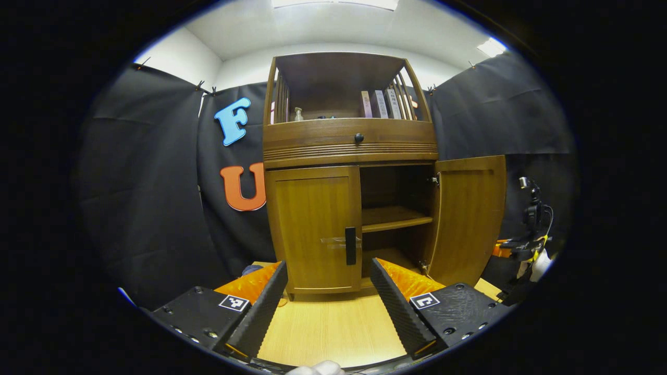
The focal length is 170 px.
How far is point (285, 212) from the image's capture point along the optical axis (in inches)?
17.81

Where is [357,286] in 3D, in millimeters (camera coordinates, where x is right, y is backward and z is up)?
(91, -483, -380)

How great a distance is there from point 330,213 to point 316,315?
0.433 meters

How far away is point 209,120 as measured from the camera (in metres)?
0.762

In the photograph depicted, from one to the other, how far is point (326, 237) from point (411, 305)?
410 millimetres

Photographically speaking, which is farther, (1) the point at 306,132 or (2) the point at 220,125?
(2) the point at 220,125

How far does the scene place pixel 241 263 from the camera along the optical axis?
85.2cm

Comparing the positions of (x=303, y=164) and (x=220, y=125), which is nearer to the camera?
(x=303, y=164)

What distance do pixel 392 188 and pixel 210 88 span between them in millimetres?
1451

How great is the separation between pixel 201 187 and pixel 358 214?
2.961 feet

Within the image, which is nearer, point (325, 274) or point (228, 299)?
point (228, 299)

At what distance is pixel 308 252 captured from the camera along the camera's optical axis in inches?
18.48

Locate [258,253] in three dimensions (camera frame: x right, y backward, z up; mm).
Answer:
(-438, -861, -432)

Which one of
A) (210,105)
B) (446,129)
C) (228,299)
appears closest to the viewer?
(228,299)

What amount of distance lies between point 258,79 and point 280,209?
107.8cm

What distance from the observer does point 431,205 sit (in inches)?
19.11

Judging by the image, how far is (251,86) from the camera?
81.6 centimetres

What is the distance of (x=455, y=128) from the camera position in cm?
87.2

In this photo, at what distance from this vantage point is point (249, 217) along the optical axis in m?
0.841

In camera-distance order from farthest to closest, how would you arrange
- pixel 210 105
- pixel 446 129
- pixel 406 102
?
pixel 446 129
pixel 210 105
pixel 406 102

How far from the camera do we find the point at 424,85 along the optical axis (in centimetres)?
100.9

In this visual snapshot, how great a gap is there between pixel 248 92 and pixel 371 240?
1260 mm

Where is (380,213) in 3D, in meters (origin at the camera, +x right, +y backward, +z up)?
(0.187, -0.617, -0.106)
